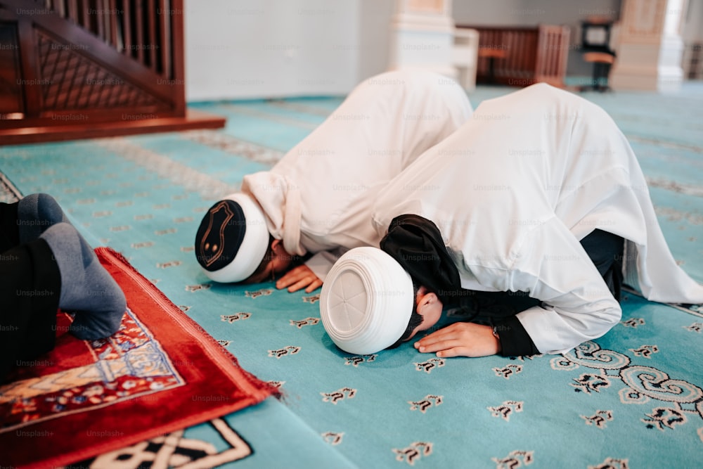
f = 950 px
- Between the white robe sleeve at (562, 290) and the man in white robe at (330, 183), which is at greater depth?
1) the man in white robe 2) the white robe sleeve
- 1)
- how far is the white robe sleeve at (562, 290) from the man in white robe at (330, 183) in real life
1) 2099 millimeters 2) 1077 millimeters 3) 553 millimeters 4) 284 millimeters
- 3)
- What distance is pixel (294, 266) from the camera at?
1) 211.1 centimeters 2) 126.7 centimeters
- 1)
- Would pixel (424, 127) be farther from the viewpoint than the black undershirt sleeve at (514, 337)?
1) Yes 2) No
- 1)
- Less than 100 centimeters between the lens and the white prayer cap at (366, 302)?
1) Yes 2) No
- 2)
